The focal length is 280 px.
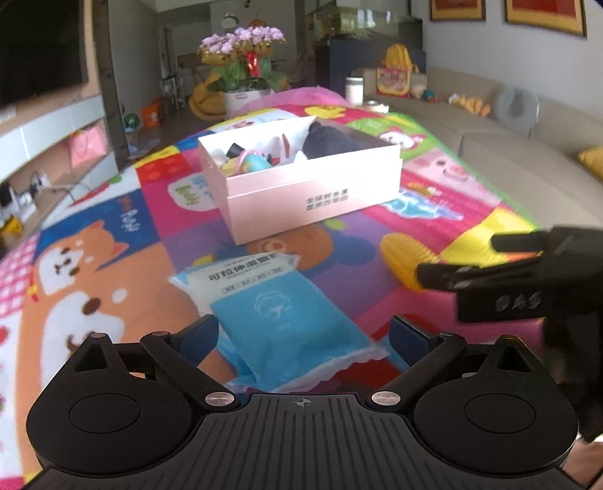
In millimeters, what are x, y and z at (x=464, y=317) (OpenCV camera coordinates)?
(83, 35, 125)

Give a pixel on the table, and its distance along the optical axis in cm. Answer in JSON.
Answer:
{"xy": [112, 264], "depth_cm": 25.0}

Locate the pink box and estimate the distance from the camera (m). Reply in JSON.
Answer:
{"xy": [302, 180], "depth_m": 0.255}

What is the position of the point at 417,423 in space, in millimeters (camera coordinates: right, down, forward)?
(25, 38, 49)

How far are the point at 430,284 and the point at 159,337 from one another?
0.158 metres

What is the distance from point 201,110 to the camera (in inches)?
68.80

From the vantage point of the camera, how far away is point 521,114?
1105 mm

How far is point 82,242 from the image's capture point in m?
0.286

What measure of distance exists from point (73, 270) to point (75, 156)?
213.1 centimetres

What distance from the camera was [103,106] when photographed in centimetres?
167.5

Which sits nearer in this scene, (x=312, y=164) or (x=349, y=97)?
(x=312, y=164)

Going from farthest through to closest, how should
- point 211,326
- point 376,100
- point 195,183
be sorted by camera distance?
point 376,100 > point 195,183 > point 211,326

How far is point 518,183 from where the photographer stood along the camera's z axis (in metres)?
0.830

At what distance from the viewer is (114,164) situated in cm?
191.6

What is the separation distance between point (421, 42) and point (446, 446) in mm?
2940

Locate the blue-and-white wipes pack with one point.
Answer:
[279, 312]

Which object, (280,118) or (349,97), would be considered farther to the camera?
(349,97)

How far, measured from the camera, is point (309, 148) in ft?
1.087

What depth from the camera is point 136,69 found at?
2962mm

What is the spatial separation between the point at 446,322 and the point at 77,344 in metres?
0.292
